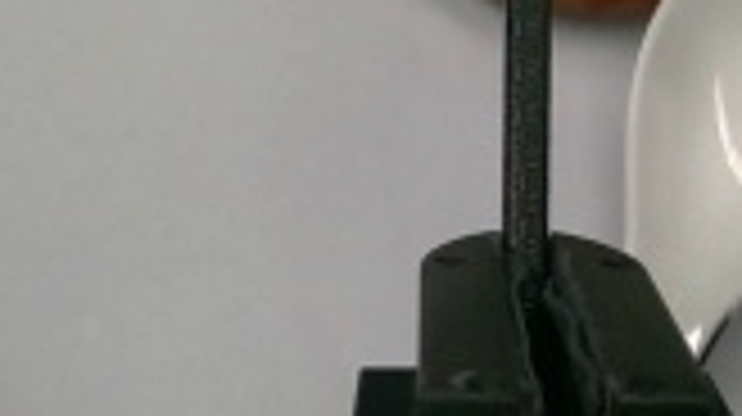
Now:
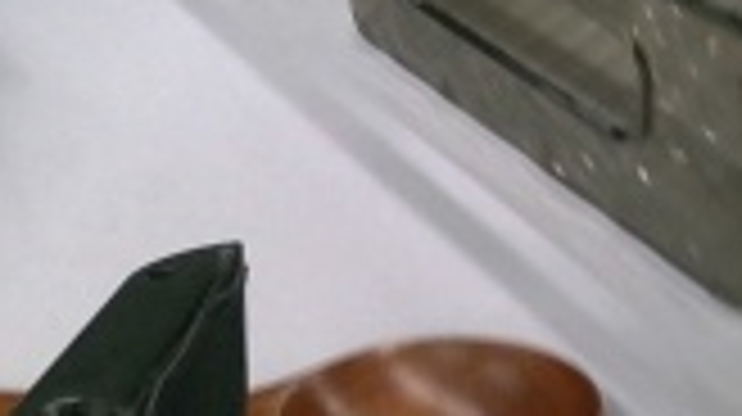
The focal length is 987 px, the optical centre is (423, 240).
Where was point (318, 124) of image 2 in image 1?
out of view
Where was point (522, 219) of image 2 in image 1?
out of view
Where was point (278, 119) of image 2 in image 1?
out of view
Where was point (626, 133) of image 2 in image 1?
out of view
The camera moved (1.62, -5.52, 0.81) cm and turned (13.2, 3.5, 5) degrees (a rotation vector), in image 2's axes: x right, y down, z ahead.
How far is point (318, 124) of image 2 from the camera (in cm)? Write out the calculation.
Same point in image 1: out of view, so can't triangulate
Depth by eye ≈ 26.8 cm
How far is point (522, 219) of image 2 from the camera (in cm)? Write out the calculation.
Same point in image 1: out of view, so can't triangulate
Depth by eye ≈ 23.7 cm
